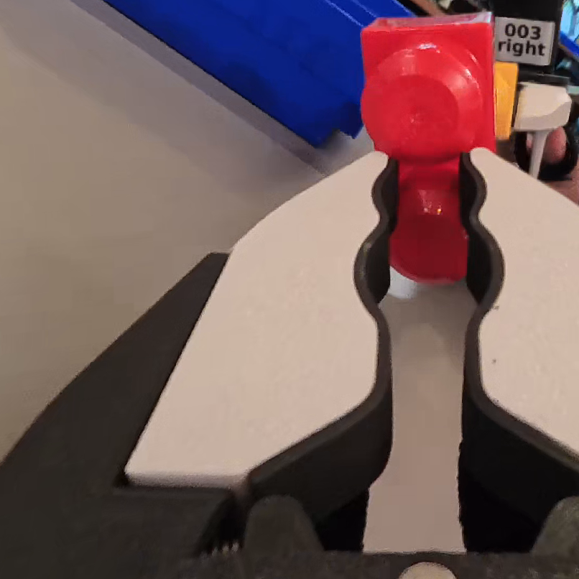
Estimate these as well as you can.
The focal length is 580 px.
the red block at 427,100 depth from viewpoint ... 11.6 cm
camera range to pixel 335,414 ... 7.2 cm
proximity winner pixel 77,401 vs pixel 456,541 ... pixel 77,401
